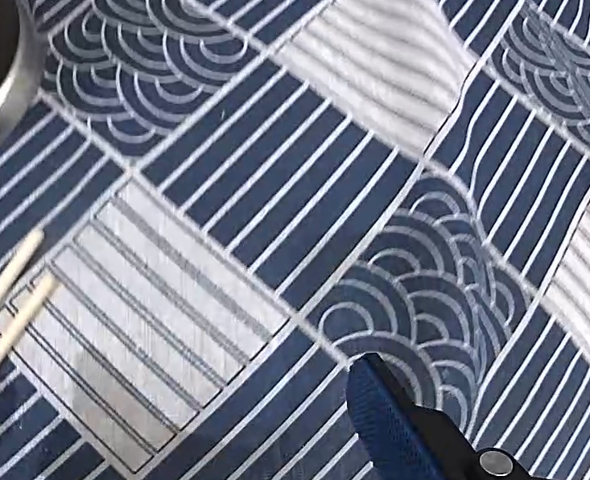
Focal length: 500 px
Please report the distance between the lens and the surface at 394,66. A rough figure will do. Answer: The surface at 394,66 appears at a camera distance of 20 centimetres.
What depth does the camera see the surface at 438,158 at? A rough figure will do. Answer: Measured from the camera, the surface at 438,158 is 19 centimetres away.
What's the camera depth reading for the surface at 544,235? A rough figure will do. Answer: From the look of it, the surface at 544,235 is 19 centimetres from the camera.
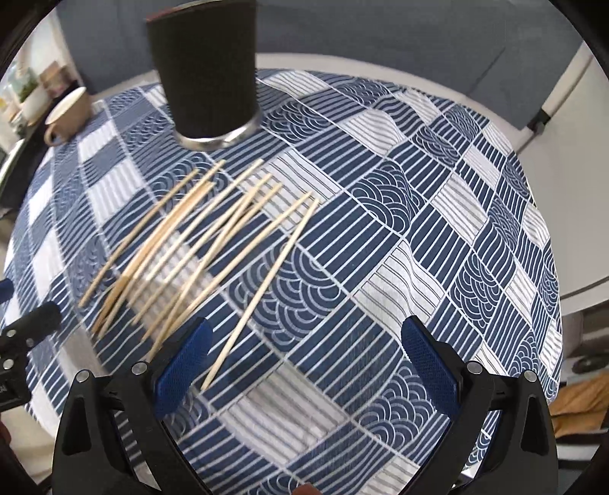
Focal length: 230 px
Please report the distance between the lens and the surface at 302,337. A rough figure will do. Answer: The surface at 302,337 appears at a camera distance of 18 centimetres.
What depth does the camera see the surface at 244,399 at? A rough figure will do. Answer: Measured from the camera, the surface at 244,399 is 15 centimetres away.
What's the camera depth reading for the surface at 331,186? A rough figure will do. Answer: From the look of it, the surface at 331,186 is 23 centimetres from the camera.
